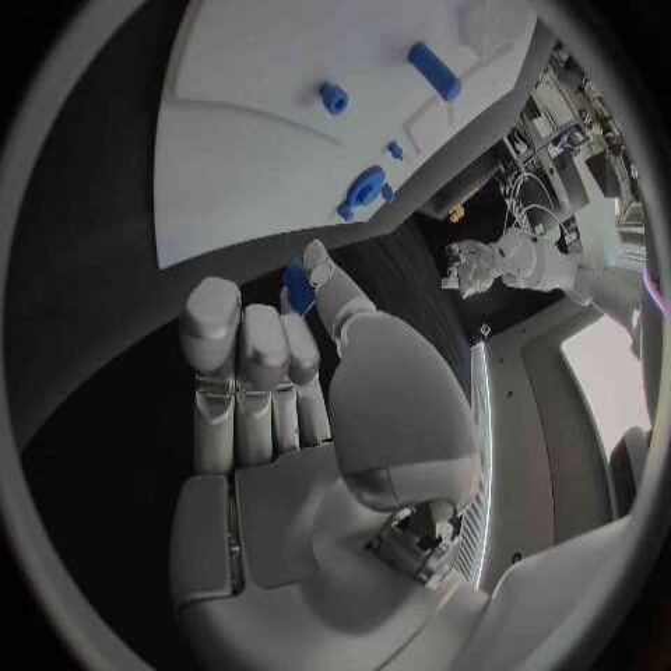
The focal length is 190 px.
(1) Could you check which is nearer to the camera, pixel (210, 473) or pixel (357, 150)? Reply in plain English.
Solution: In the comparison between pixel (210, 473) and pixel (357, 150), the closer to the camera is pixel (210, 473).
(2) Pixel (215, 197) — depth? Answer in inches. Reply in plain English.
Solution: Seen from the camera, pixel (215, 197) lies at a depth of 4.2 in.
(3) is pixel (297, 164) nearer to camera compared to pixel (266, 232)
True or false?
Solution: True
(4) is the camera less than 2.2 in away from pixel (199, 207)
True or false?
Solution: False
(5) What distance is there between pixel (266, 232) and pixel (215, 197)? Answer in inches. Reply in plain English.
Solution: Taking depth into account, pixel (266, 232) and pixel (215, 197) are 3.4 in apart.
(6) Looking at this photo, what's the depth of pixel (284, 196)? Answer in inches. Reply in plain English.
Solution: Seen from the camera, pixel (284, 196) lies at a depth of 6.3 in.
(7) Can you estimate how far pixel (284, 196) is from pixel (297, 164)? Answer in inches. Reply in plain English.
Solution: The segment joining pixel (297, 164) and pixel (284, 196) has a length of 1.3 in.
